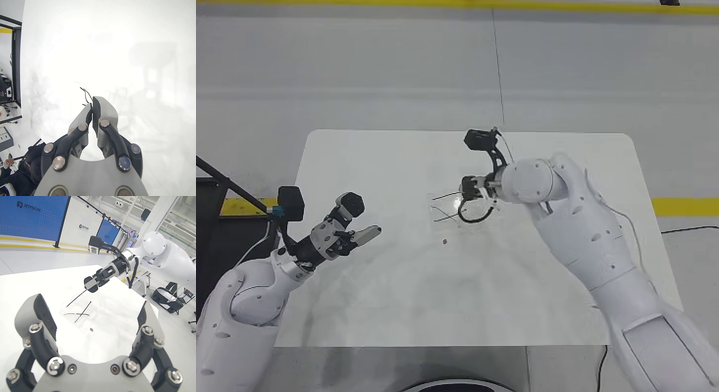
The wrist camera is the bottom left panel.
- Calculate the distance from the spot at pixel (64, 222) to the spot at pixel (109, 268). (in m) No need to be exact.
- roughly 2.49 m
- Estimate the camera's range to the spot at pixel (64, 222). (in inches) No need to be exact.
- roughly 86 in
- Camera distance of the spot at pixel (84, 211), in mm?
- roughly 2374 mm
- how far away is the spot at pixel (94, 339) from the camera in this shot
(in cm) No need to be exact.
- roughly 32 cm
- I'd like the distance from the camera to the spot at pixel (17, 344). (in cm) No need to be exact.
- roughly 21 cm
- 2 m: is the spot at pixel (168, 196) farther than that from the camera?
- yep
